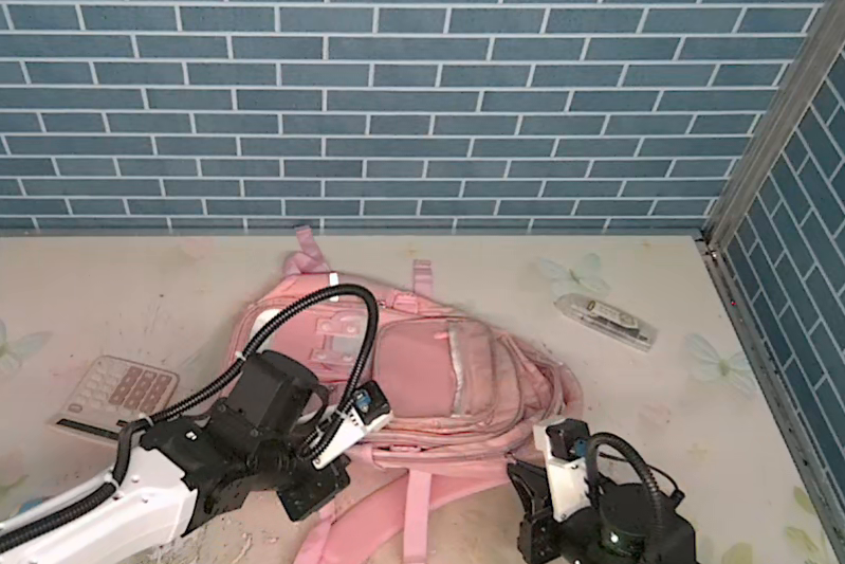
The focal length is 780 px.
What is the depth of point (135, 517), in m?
0.545
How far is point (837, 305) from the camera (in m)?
0.999
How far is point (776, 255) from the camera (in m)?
1.137
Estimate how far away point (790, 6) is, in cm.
98.7
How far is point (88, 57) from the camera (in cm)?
103.2
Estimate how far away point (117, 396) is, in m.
1.014
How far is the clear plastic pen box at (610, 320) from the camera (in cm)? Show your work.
True span: about 13.6 cm
Edge pixels: (565, 297), (654, 342)
Span in pixels = sqrt((654 - 565)^2 + (342 - 297)^2) = 100 px
Distance from the camera = focal length * true span / span in pixels = 780 * 13.6 / 100 = 106.1 cm
